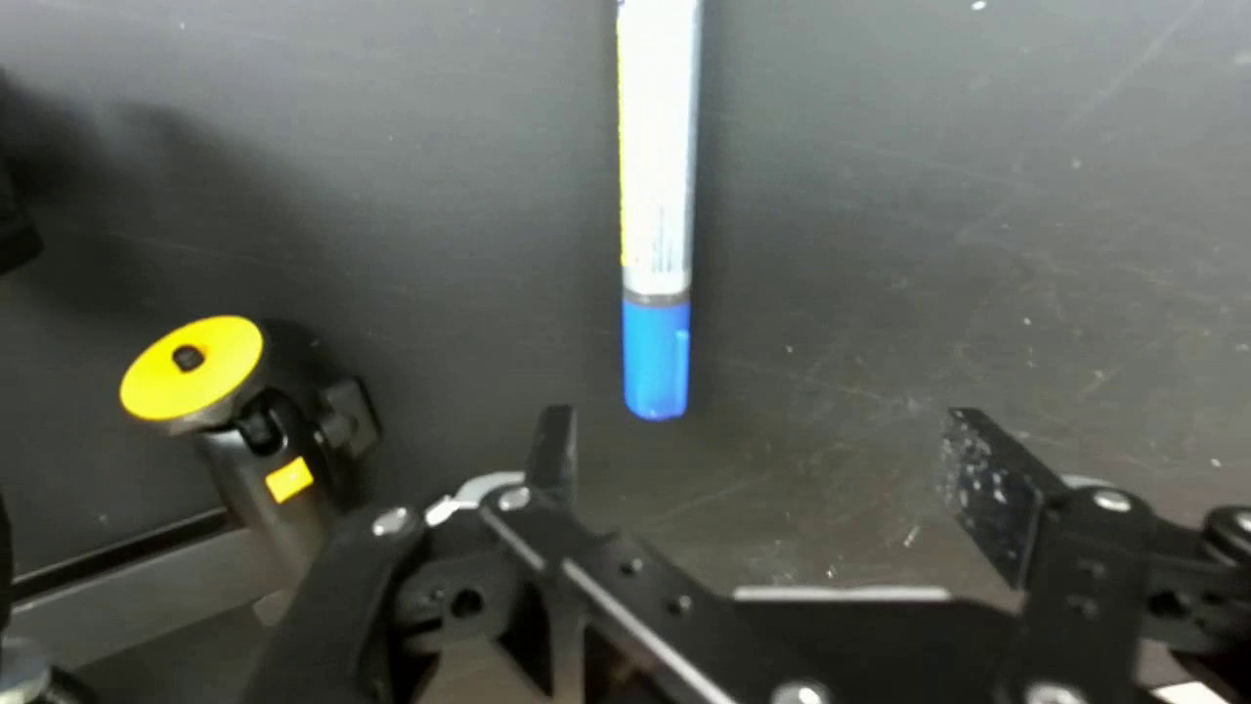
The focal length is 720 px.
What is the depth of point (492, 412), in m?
0.223
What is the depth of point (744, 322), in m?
0.206
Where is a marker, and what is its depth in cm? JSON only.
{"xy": [653, 365], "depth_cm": 19.3}
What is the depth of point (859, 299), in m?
0.201
